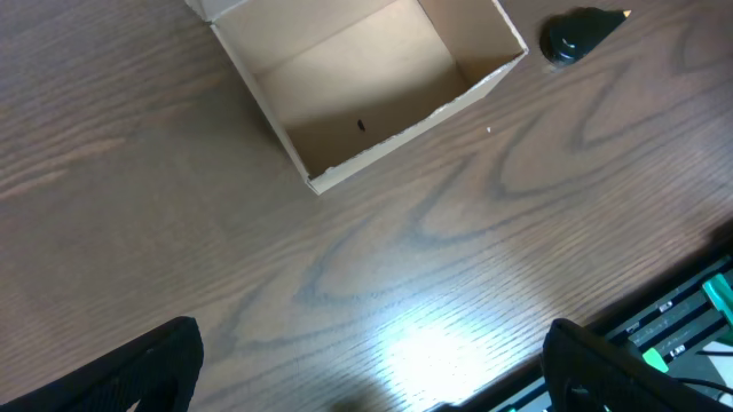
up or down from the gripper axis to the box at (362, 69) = Up.
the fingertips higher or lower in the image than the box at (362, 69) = Lower.
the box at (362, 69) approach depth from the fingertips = 32.0 centimeters.
